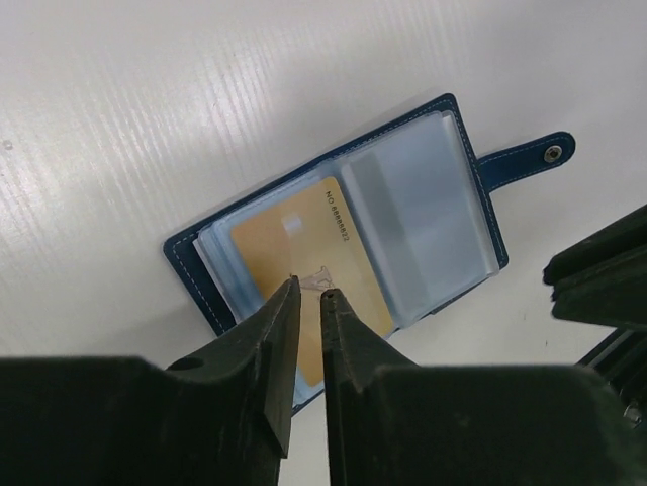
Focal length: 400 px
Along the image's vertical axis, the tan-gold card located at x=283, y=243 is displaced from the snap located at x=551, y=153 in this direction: down.
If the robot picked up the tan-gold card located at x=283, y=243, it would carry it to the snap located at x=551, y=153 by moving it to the right in the frame.
